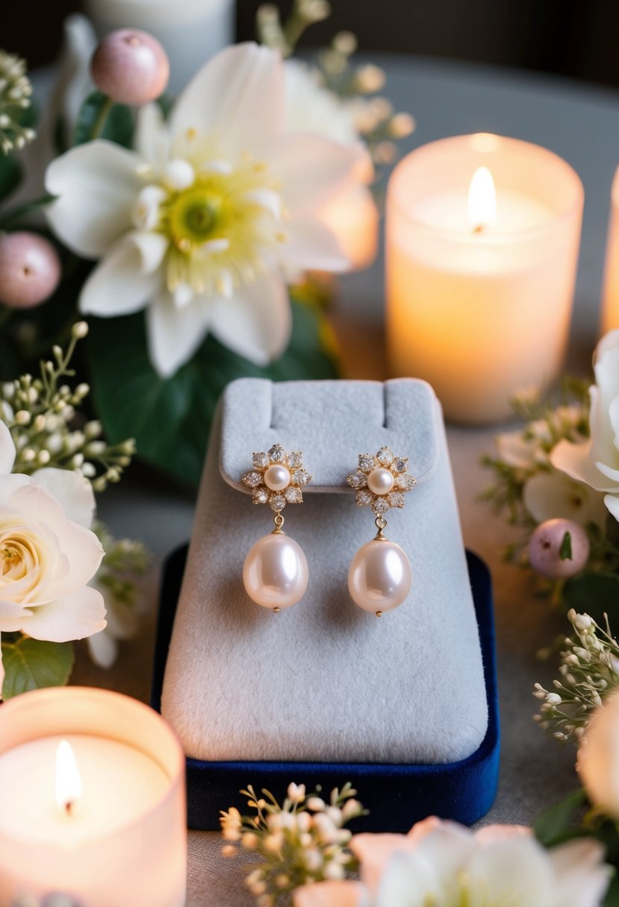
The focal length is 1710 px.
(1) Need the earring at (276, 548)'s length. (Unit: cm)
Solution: 3.1 cm
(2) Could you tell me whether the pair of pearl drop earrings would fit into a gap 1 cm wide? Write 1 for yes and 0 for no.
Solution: 0
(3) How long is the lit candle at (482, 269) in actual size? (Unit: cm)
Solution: 6.6 cm
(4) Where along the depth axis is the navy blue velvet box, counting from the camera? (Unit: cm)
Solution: 30.2 cm
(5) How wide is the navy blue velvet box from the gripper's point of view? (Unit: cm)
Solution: 6.2 cm
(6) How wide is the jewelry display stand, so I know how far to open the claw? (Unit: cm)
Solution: 6.0 cm
